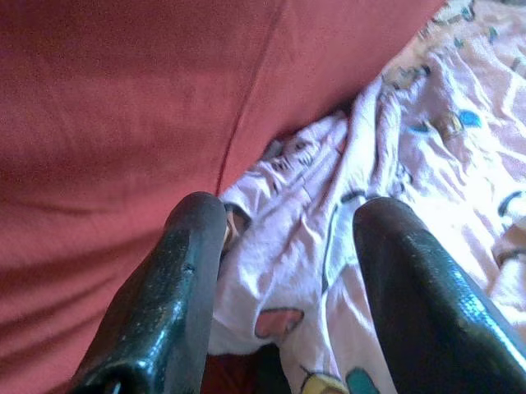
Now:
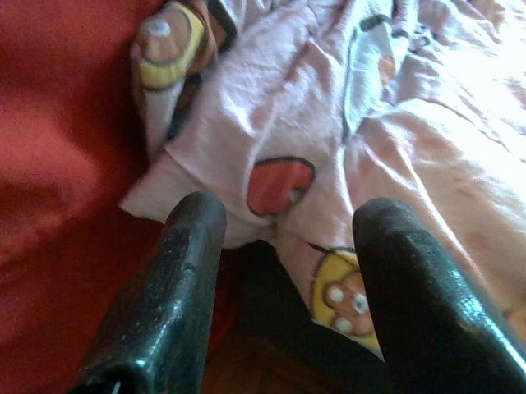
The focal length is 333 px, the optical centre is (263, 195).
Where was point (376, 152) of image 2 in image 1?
[350, 295]
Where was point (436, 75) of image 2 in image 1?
hidden
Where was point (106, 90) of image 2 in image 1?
hidden
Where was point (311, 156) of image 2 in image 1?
[300, 306]
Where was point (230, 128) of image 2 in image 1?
[244, 292]
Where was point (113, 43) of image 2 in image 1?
hidden
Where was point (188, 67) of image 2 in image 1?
hidden
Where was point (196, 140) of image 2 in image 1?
[222, 299]
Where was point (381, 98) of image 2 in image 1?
hidden
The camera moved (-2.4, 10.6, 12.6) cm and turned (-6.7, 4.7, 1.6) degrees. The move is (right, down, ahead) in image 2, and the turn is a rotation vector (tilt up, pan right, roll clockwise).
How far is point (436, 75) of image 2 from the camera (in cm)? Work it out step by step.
Same point in image 1: hidden, so can't triangulate
Depth: about 33.6 cm
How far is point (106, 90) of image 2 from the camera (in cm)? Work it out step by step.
Same point in image 1: hidden, so can't triangulate
Depth: about 19.3 cm
